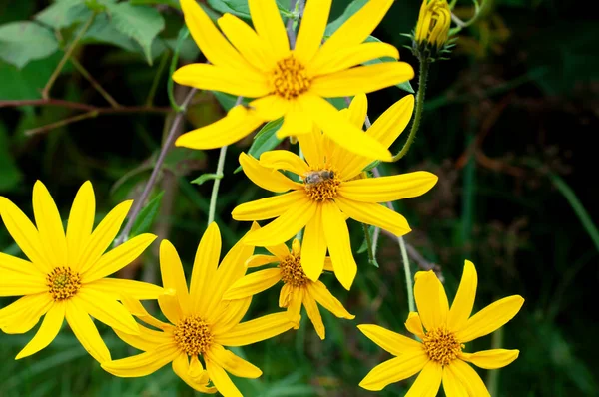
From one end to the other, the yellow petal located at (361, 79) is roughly 1.5 in.
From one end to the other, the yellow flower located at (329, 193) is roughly 3.2 in.
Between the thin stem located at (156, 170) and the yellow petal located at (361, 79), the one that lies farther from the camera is the thin stem.
